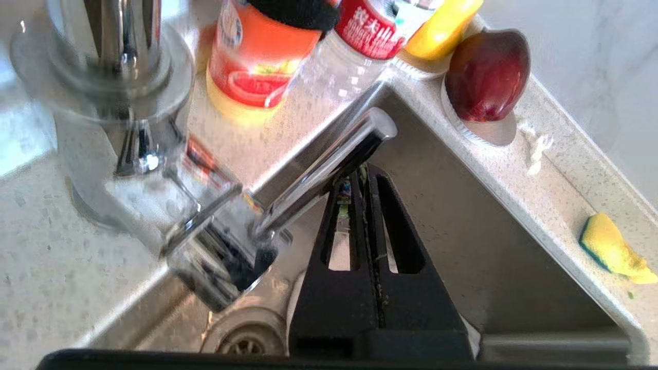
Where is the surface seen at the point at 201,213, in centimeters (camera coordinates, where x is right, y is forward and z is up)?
(-7.1, 18.3, -1.5)

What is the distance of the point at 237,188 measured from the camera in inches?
7.72

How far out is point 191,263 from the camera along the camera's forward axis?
0.575 ft

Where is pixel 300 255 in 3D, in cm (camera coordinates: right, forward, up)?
(-4.4, 49.9, -10.5)

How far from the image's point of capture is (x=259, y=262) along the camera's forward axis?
0.190m

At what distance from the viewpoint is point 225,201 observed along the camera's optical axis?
0.191 m

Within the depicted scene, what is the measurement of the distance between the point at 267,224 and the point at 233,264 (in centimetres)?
2.9

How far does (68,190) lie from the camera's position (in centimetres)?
23.3

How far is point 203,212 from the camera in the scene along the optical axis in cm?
18.4

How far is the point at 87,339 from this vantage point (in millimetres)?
204

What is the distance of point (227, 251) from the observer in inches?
7.26

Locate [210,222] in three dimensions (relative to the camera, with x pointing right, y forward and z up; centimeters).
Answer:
(-6.6, 18.4, -2.0)

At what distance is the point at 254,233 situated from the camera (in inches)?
7.63
